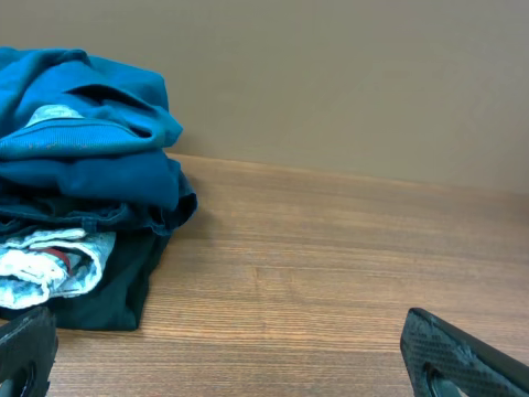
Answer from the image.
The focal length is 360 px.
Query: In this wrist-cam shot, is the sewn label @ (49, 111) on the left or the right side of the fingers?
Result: left
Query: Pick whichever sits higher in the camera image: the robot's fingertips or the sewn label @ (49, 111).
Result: the sewn label @ (49, 111)
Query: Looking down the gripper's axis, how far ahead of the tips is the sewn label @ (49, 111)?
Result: 8.5 in
